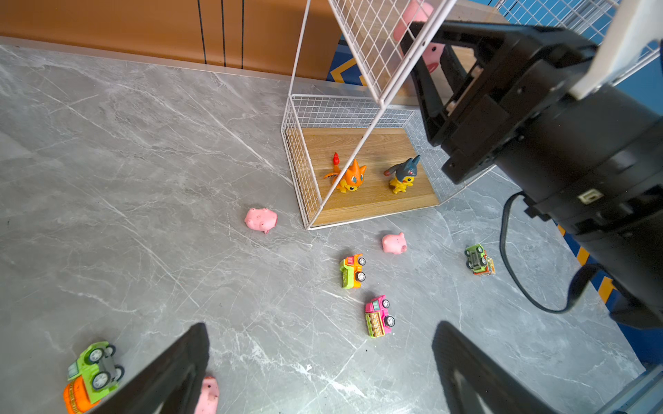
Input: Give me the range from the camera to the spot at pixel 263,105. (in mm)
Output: 465mm
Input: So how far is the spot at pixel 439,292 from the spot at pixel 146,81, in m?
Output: 0.617m
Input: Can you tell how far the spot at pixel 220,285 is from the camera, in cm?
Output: 30.8cm
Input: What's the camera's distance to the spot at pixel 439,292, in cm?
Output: 40.8cm
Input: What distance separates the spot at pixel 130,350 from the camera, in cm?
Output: 25.4cm
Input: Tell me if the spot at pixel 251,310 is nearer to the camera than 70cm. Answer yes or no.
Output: yes
